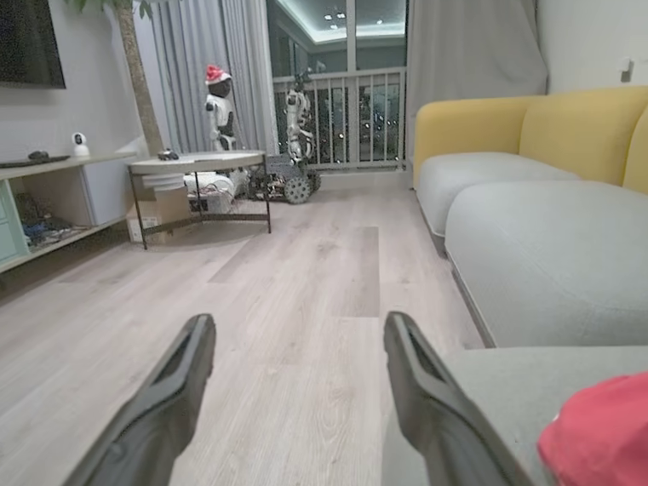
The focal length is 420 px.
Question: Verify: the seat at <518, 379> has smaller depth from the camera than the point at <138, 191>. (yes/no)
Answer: Yes.

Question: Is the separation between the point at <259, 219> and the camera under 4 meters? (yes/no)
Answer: Yes.

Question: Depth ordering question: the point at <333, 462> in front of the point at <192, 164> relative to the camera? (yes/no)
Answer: Yes.

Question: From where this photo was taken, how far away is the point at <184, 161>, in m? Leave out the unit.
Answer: 2.30

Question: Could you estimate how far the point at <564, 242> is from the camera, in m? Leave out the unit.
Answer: 0.91

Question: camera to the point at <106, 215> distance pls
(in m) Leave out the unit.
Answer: 2.19

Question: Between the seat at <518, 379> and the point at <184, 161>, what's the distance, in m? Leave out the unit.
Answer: 2.16

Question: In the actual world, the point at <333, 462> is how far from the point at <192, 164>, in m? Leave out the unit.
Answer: 1.79

